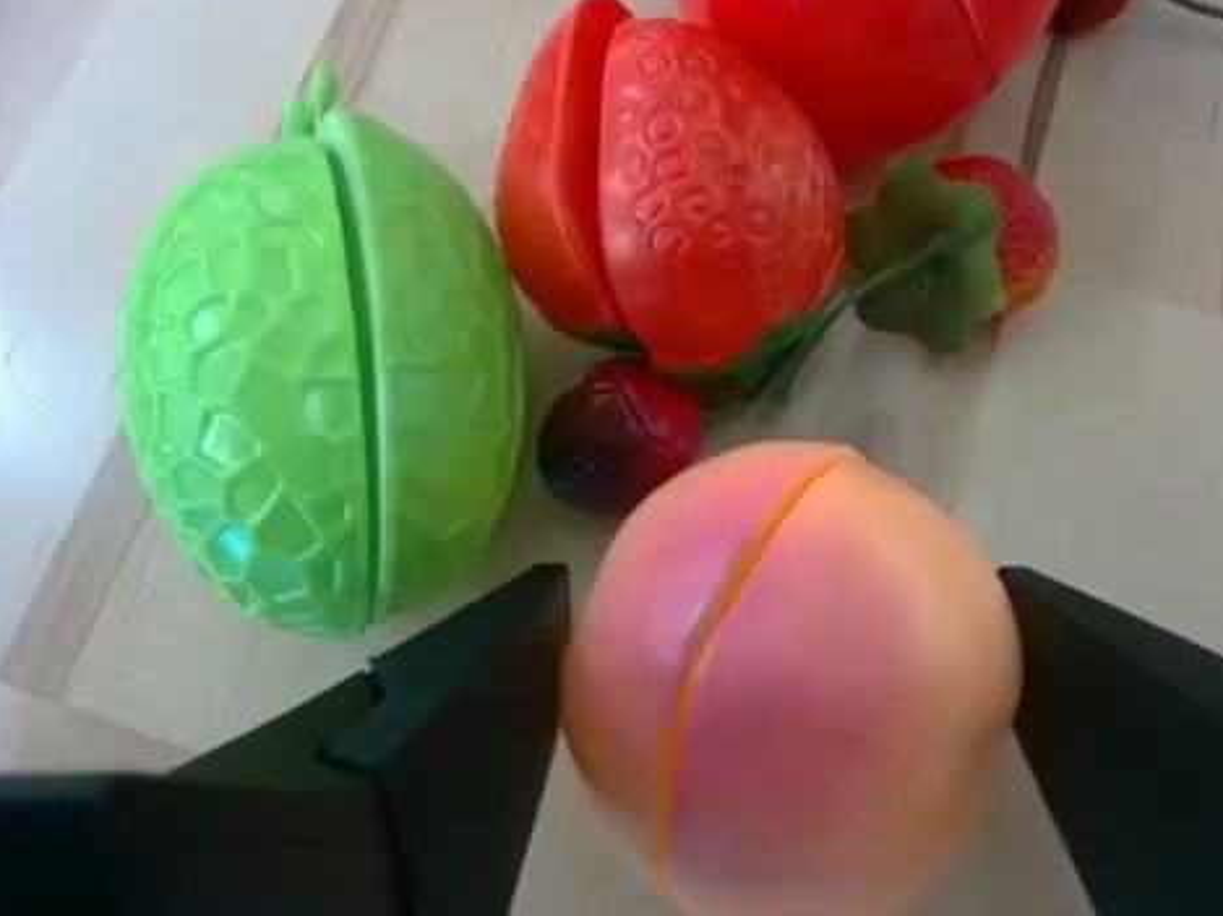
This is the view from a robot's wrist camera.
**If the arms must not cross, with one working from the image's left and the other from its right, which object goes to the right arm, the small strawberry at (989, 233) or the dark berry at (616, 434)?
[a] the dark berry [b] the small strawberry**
b

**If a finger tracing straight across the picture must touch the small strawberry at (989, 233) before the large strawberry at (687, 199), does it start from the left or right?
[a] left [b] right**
b

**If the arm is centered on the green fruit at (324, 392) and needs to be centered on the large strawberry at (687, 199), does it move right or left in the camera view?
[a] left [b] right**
b

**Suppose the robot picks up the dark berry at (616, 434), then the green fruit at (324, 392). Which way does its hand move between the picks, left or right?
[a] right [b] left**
b

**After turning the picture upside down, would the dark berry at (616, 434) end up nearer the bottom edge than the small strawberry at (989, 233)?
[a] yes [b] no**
b

